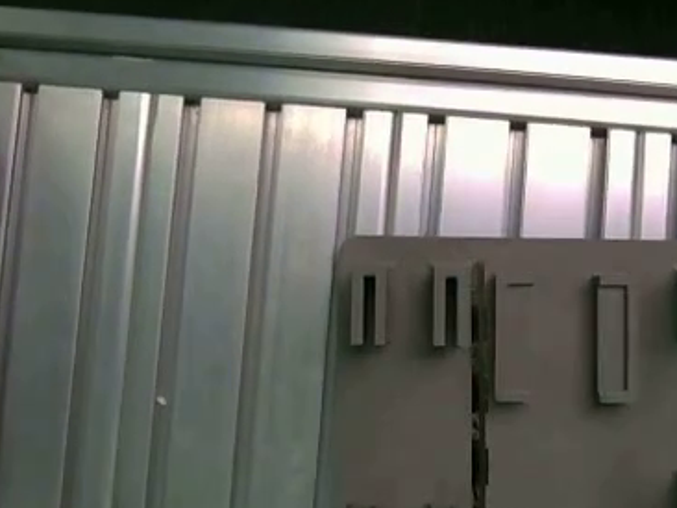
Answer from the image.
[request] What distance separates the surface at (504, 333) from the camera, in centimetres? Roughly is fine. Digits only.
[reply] 33
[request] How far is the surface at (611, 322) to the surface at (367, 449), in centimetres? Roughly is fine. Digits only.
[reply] 13
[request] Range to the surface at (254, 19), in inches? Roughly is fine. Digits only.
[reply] 46
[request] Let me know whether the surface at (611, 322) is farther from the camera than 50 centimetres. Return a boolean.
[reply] false
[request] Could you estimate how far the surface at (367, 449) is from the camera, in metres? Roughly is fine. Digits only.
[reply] 0.34
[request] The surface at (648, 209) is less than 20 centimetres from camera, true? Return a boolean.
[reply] false
